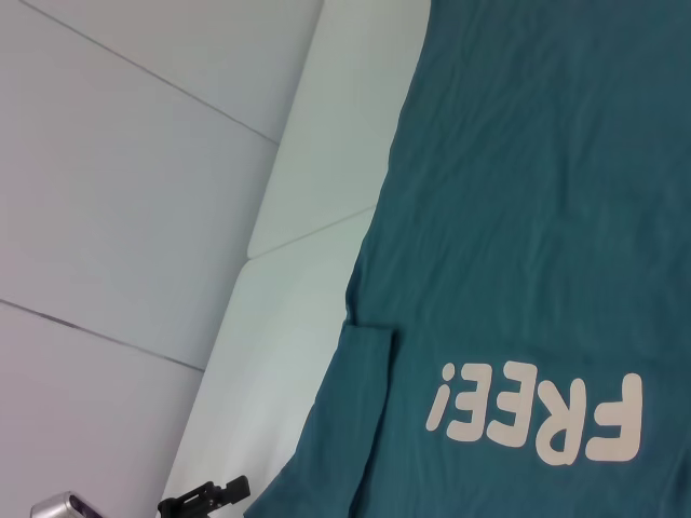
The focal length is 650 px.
**How far away does the spot at pixel (421, 492) sit from the point where this was shot in cm? Tell me briefly.**
46.1 centimetres from the camera.

**Is the camera closer to the spot at pixel (597, 63) than to the spot at pixel (298, 89)? Reply YES or NO.**
YES

**How far off is the spot at pixel (654, 229) from the spot at pixel (597, 63) in cm? Tell me briefly.**
About 16.5 centimetres, straight-line.

**From the spot at pixel (451, 278), how far is the spot at pixel (421, 492) in cm? Tell me briefly.**
Roughly 16.6 centimetres.

